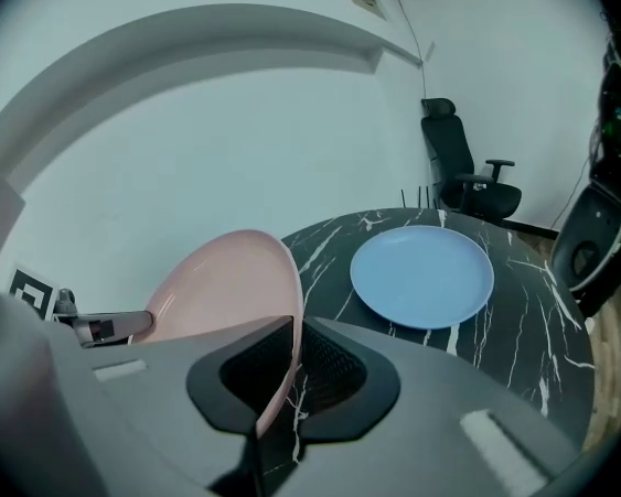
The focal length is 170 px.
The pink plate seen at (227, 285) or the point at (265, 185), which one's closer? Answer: the pink plate seen at (227, 285)
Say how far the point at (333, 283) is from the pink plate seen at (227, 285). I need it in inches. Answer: 8.6 inches
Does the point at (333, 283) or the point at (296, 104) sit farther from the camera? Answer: the point at (296, 104)
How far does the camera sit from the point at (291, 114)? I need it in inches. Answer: 18.9 inches
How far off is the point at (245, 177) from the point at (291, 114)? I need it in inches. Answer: 11.6 inches
